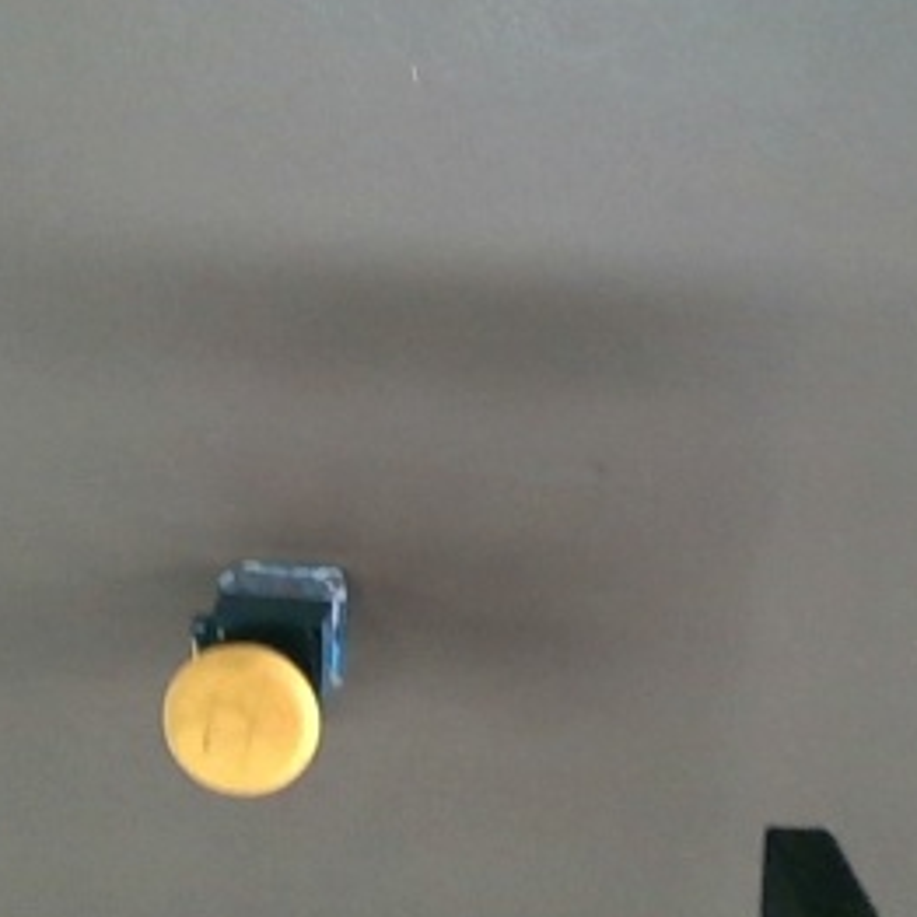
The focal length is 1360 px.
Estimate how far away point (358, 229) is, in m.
0.387
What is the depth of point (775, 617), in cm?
40.5
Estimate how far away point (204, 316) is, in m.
0.394
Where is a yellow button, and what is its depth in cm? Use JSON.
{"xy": [236, 708], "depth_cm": 33.4}
